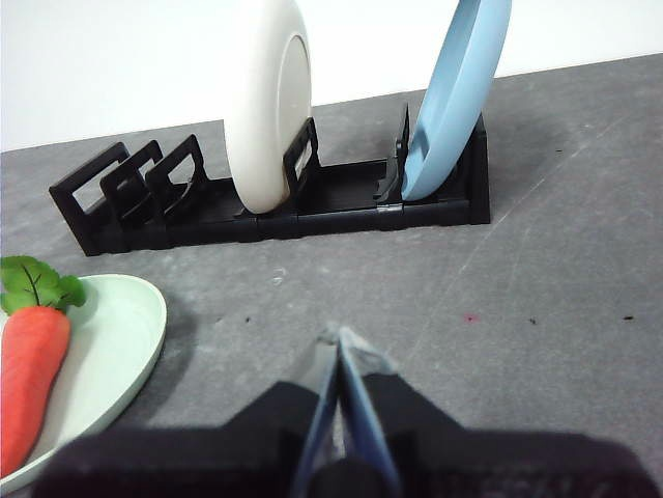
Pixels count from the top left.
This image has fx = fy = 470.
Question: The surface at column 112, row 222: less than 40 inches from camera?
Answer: Yes

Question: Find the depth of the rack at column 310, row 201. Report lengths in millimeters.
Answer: Roughly 470 millimeters

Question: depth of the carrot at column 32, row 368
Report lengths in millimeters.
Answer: Roughly 299 millimeters

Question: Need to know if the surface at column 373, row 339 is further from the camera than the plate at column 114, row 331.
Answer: No

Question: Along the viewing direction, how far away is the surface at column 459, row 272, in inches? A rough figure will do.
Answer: Roughly 13 inches

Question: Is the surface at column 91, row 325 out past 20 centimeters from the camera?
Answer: Yes

